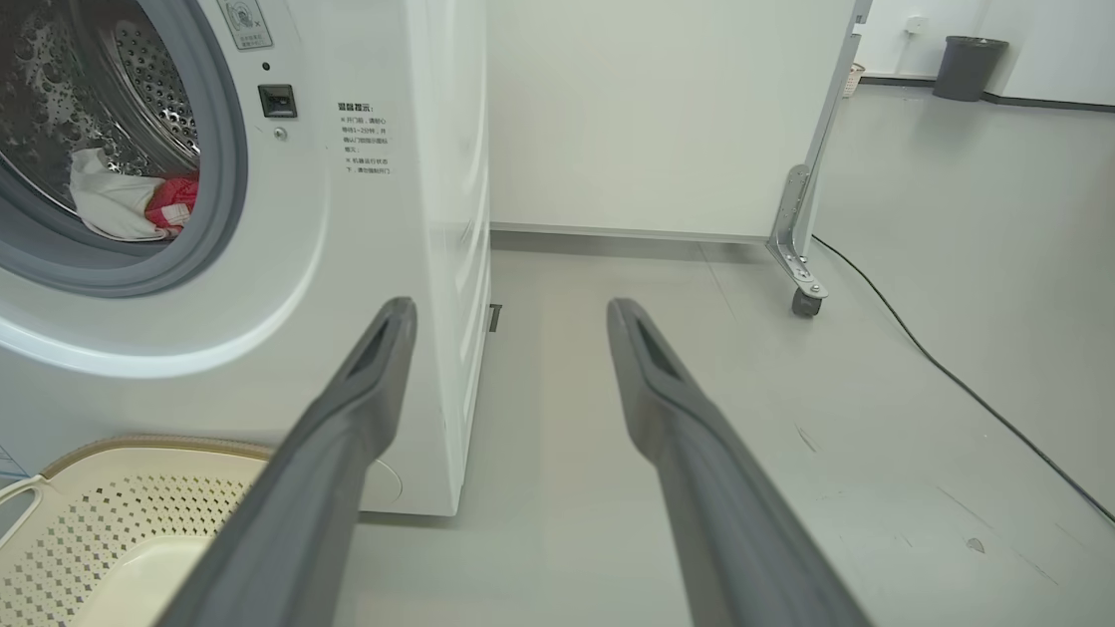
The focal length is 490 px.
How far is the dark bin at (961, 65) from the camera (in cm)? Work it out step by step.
Actual size ~ 27.3 cm
Opposite edges: (942, 61), (990, 73)
Apparent size = sqrt((990 - 942)**2 + (73 - 61)**2) = 49 px
Distance from the camera = focal length * actual size / apparent size = 490 * 27.3 / 49 = 273.0 cm
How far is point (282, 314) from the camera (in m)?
0.389
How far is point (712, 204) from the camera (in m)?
0.918
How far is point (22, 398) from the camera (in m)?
0.462
